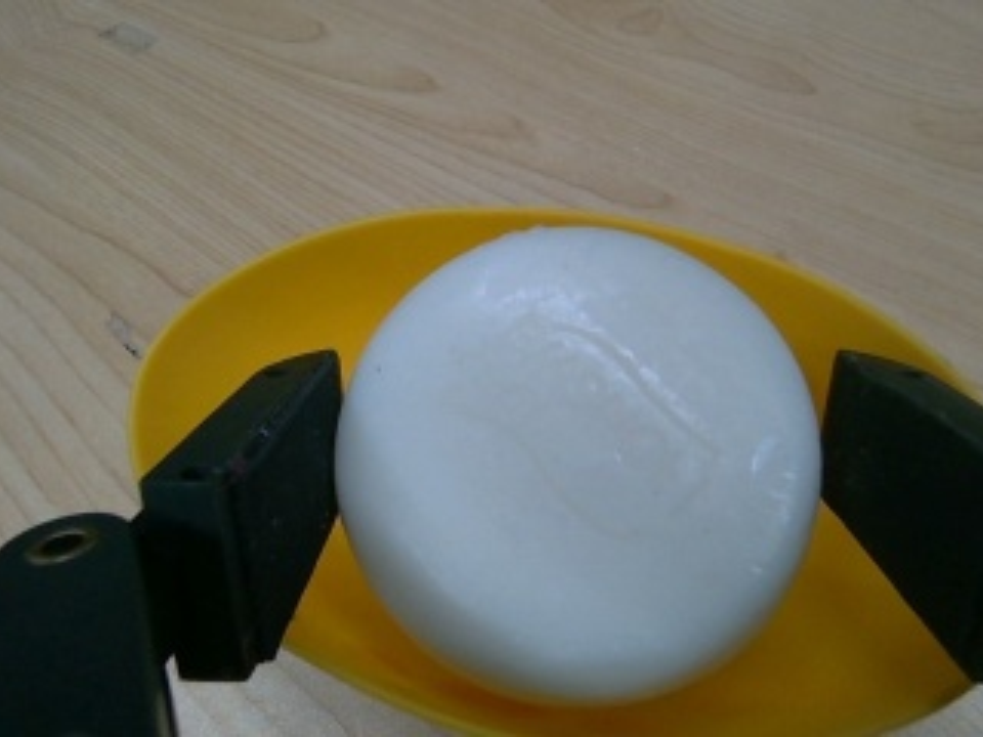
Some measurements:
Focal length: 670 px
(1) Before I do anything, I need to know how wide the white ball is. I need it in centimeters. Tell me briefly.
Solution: 5.2 cm
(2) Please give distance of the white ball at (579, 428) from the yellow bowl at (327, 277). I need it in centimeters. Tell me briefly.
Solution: I'd say 5.0 cm.
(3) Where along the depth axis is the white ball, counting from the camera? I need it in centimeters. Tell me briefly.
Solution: Approximately 7.1 cm.
